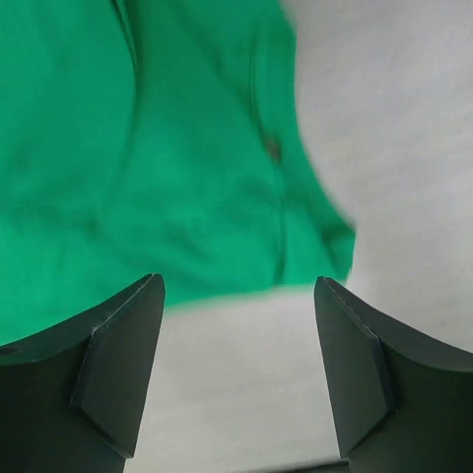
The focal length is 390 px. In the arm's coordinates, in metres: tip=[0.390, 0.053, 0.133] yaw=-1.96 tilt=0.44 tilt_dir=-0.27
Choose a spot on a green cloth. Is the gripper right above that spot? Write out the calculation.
Green cloth: at (114, 143)
Spot straight below the gripper: (249, 189)
Error right in the picture ≈ -0.087 m
Error up in the picture ≈ 0.029 m
Picture right, in the arm's axes = (cos(yaw), sin(yaw)) = (cos(-1.96), sin(-1.96)) = (-0.379, -0.925)
Picture up, in the arm's axes = (-sin(yaw), cos(yaw)) = (0.925, -0.379)
Move = error right * picture right + error up * picture up = -0.087 * (-0.379, -0.925) + 0.029 * (0.925, -0.379) = (0.060, 0.069) m
New position = tip + move = (0.390, 0.053) + (0.060, 0.069) = (0.450, 0.122) m
Length of the move = sqrt(0.060^2 + 0.069^2) = 0.091 m
Lined up (within 0.02 m)? 0.091 >= 0.02, so no
